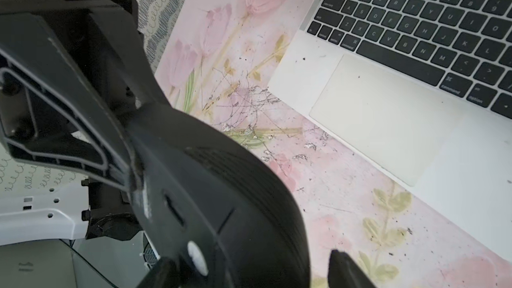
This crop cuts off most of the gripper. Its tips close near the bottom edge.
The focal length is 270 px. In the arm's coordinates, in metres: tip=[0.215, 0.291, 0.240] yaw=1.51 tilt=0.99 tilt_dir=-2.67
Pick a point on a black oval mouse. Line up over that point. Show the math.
Black oval mouse: pixel (223, 226)
Spot straight below the gripper: (252, 268)
Error right in the picture ≈ 0.016 m (as if seen from straight overhead; perspective puts the point's pixel left of the landing spot)
Error up in the picture ≈ 0.014 m
Picture right, in the arm's axes = (cos(yaw), sin(yaw)) = (cos(1.51), sin(1.51)) = (0.061, 0.998)
Picture up, in the arm's axes = (-sin(yaw), cos(yaw)) = (-0.998, 0.061)
Move = error right × picture right + error up × picture up = 0.016 × (0.061, 0.998) + 0.014 × (-0.998, 0.061) = (-0.013, 0.017) m
Goal = tip + move = (0.215, 0.291) + (-0.013, 0.017) = (0.202, 0.308) m
Length of the move = √((-0.013)² + 0.017²) = 0.021 m
Lined up before moving (within 0.02 m)? 0.021 ≥ 0.02, so no
